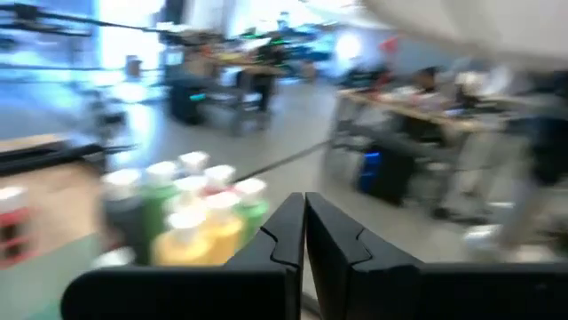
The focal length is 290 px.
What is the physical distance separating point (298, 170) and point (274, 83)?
1313 millimetres

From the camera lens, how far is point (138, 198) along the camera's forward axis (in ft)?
1.07

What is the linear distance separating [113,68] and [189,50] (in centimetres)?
170.9

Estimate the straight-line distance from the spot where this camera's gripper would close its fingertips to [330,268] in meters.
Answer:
0.04

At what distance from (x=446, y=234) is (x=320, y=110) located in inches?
132.30

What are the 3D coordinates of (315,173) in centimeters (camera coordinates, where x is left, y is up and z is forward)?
(-34.0, -17.1, 295.8)

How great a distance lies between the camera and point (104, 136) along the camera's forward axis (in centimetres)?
224.1

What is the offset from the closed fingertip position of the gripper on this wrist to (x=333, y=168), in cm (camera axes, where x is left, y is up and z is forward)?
(-54.7, -10.6, 305.2)

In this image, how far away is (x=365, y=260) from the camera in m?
0.06

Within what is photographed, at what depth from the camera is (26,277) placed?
11.96 inches

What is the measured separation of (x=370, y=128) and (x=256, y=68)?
146.8cm

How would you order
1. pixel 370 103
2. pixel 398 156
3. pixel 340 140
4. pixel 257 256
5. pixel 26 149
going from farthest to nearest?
pixel 340 140 > pixel 370 103 > pixel 398 156 > pixel 26 149 > pixel 257 256

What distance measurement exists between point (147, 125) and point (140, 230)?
326.6 centimetres

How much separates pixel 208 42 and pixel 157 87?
1344 millimetres

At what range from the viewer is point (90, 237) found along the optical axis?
0.35 m

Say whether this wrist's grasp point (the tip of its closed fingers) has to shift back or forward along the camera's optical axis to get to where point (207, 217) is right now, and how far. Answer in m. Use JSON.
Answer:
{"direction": "forward", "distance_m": 0.199}

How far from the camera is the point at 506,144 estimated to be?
3.25 meters

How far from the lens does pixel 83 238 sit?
0.35 metres

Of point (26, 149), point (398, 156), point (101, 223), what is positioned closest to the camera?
point (101, 223)

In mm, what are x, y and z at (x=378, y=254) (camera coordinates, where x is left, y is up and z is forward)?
(-21, -21, 62)

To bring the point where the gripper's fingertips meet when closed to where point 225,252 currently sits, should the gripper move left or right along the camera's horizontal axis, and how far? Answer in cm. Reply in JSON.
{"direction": "left", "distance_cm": 7.1}

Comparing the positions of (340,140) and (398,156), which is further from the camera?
(340,140)

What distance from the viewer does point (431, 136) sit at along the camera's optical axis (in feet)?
8.86

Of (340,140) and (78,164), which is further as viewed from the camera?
(340,140)

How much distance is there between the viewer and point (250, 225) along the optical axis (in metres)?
0.34

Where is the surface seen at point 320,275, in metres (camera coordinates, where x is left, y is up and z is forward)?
(-0.011, -0.035, 0.084)

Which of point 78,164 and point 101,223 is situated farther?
point 78,164
